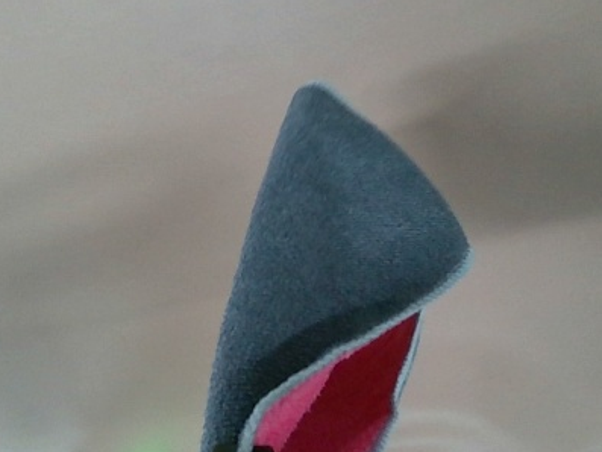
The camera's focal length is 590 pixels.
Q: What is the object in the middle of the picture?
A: A folded cloth
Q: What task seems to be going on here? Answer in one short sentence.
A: A cloth seems to be being held or handled over a pale surface.
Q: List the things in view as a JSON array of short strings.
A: ["grey and red cloth", "pale beige surface"]
Q: Which sits further from the lens, the towel near x=331, y=243 or the point at x=519, y=243?
A: point at x=519, y=243
Q: Which one is closer to the lens, the point at x=8, y=288 or the point at x=197, y=61, in this image?
A: point at x=197, y=61
